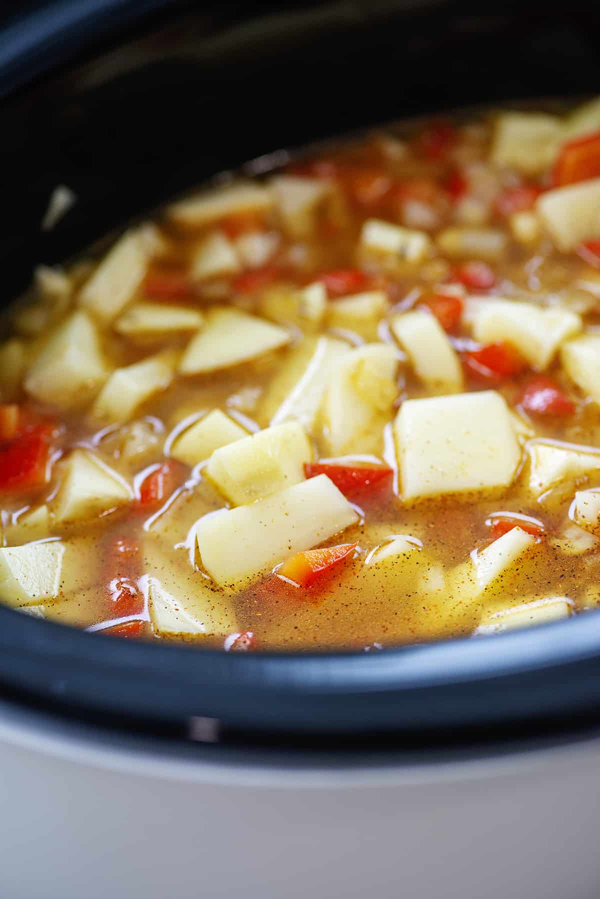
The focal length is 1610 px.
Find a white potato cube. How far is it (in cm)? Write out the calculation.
Position in the image: (272, 529)
Opposite edges: (201, 559), (345, 498)
Size in pixels = sqrt((345 - 201)^2 + (559 - 498)^2) = 156 px
True size ≈ 2.5 cm
Depth = focal length * true size / size in pixels = 1610 * 2.5 / 156 = 25.8 cm
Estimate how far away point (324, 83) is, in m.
0.35
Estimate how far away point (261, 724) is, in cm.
19.3
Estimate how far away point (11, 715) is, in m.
0.20
